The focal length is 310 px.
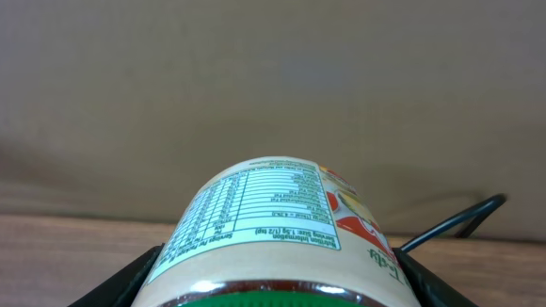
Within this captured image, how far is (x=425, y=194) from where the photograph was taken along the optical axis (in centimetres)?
19.6

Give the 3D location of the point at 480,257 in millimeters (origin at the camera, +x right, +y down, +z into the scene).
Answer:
(152, 76, 219)

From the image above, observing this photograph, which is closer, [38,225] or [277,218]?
[277,218]

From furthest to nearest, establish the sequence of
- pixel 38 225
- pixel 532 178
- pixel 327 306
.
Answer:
pixel 38 225 > pixel 532 178 > pixel 327 306

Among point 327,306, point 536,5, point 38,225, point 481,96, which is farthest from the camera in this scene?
point 38,225

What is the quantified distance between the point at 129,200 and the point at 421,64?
0.848 feet

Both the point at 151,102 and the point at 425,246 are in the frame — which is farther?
the point at 425,246

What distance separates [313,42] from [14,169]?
0.986 ft

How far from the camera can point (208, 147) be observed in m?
0.205

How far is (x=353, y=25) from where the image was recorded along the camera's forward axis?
130 mm

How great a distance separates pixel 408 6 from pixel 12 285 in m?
0.391

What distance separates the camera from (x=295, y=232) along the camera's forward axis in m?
0.066

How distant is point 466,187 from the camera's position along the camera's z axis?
0.603ft

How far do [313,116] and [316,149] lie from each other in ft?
0.084

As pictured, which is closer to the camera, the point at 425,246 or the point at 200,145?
the point at 200,145

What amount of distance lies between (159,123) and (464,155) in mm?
184

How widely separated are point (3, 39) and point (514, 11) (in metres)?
0.253

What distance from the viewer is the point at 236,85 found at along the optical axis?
165mm

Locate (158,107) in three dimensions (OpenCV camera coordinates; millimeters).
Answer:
(-70, -28, 188)

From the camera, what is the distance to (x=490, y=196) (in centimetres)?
18.5

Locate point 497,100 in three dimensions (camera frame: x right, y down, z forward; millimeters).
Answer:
(105, -25, 140)

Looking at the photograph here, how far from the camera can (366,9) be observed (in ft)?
0.406

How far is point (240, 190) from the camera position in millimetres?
81
